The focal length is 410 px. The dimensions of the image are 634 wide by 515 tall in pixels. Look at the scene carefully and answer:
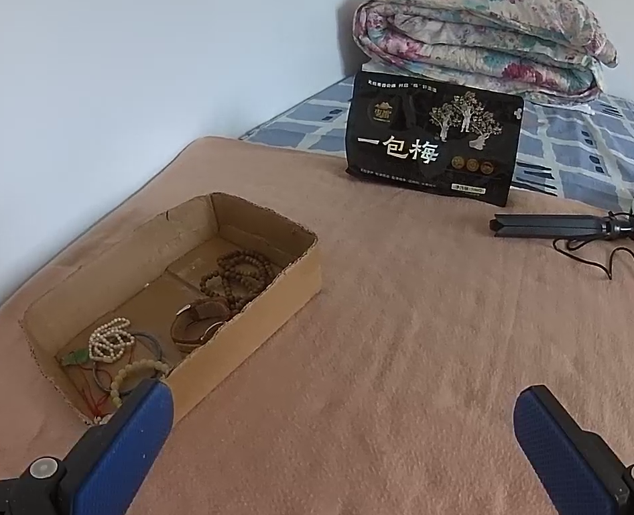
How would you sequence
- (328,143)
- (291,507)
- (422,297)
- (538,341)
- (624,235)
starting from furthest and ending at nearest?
1. (328,143)
2. (624,235)
3. (422,297)
4. (538,341)
5. (291,507)

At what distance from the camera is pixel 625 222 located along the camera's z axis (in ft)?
1.463

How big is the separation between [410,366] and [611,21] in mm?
1534

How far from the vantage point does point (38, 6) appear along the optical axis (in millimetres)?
357

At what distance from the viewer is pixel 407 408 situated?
29.8 cm

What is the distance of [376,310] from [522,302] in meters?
0.151

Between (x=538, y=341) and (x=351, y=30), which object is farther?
(x=351, y=30)

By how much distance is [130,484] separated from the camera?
8.0 cm

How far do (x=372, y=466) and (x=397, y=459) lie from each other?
19mm

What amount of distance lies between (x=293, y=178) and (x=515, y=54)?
2.612ft

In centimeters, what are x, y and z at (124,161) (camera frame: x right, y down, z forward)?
(-30.1, -14.9, 58.0)

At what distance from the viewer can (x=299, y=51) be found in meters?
0.927

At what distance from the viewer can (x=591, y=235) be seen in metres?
0.443

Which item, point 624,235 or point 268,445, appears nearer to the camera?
point 268,445

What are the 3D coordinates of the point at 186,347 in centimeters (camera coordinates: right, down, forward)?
(-11.3, 7.7, 33.7)

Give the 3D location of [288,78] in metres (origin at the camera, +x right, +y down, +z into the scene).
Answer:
(-0.072, -0.427, 0.922)

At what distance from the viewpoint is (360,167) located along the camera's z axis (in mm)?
571

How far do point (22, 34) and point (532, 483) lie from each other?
689mm

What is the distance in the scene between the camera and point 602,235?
443mm

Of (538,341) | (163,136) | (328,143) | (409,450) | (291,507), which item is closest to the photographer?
(291,507)

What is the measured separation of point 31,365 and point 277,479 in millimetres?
287

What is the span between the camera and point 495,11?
85.2cm

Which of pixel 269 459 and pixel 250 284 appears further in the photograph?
pixel 250 284
